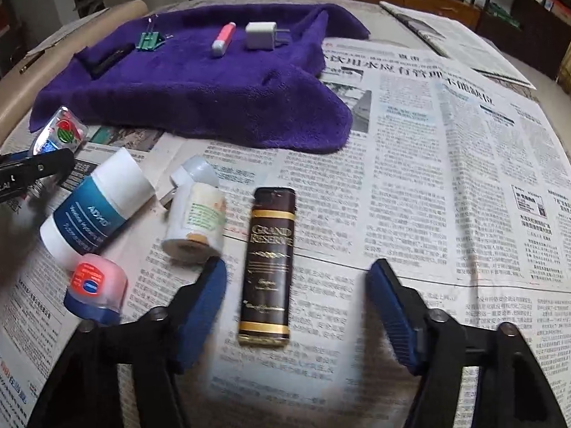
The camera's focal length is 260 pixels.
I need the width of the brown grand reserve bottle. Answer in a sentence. It measures about 0.8 in.
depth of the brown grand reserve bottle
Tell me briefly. Approximately 4.4 in.
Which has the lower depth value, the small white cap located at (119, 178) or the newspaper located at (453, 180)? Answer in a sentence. The closer one is the small white cap.
